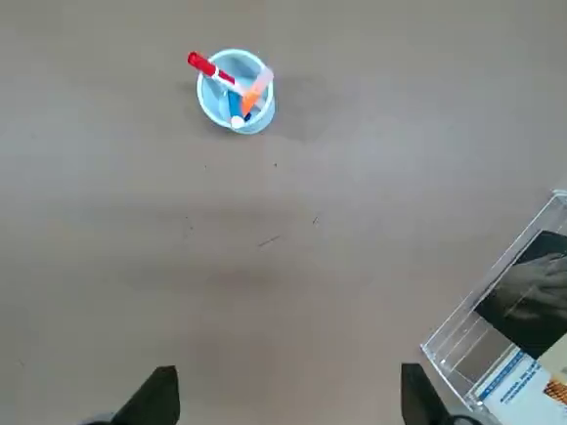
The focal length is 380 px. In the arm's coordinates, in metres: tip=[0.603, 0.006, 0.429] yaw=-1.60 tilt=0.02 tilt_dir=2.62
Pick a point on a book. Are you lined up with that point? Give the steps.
Book: at (557, 303)
Where the gripper would land: (311, 234)
Error right in the image: about 0.306 m
Error up in the image: about -0.072 m
Image right, in the arm's axes = (cos(yaw), sin(yaw)) = (cos(-1.60), sin(-1.60)) = (-0.029, -1.000)
Image up, in the arm's axes = (-sin(yaw), cos(yaw)) = (1.000, -0.029)
Move = error right * image right + error up * image up = 0.306 * (-0.029, -1.000) + (-0.072) * (1.000, -0.029) = (-0.081, -0.304) m
Target = tip + move = (0.603, 0.006) + (-0.081, -0.304) = (0.522, -0.298) m
Length of the move = sqrt((-0.081)^2 + (-0.304)^2) = 0.315 m
Lined up (within 0.02 m)? 0.315 >= 0.02, so no
